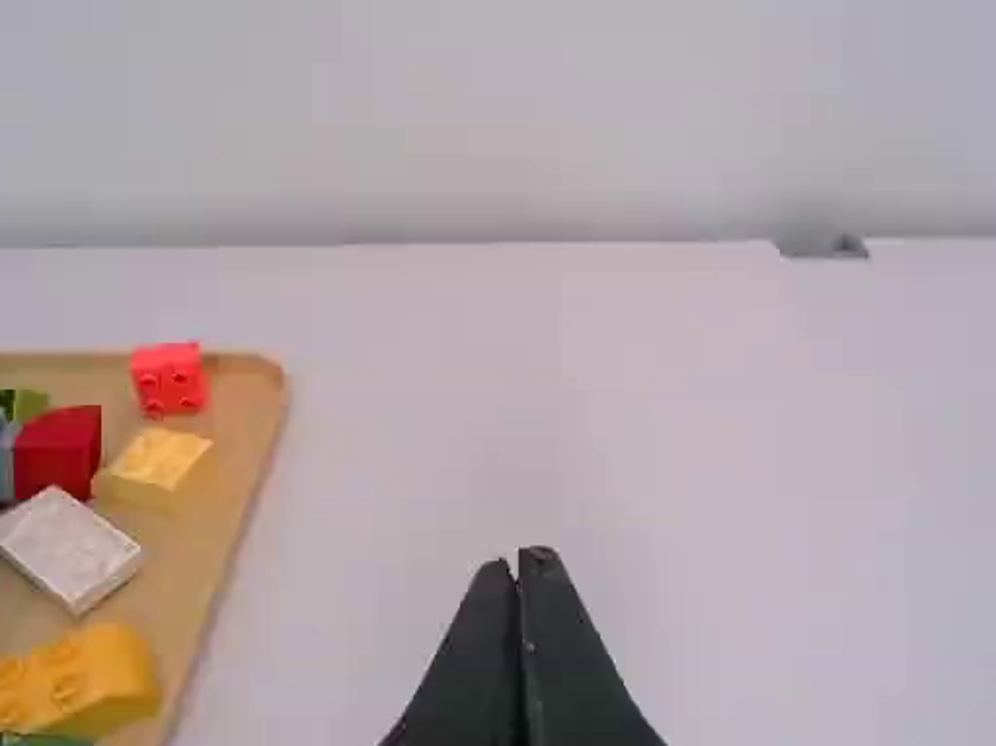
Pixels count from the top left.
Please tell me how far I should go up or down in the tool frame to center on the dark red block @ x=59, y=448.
12.2 cm down
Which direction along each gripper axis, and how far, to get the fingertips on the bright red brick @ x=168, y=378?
17.7 cm to the left, then 12.5 cm down, then 26.3 cm forward
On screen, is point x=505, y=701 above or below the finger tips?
below
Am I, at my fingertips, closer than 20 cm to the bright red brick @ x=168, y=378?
nope
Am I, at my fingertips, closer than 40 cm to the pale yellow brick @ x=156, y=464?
yep
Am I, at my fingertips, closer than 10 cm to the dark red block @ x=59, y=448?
nope
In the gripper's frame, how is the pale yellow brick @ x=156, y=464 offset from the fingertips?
16.1 cm to the left, then 13.5 cm down, then 20.5 cm forward
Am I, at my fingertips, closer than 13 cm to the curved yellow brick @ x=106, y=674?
nope
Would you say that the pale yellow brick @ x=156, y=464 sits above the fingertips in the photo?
yep
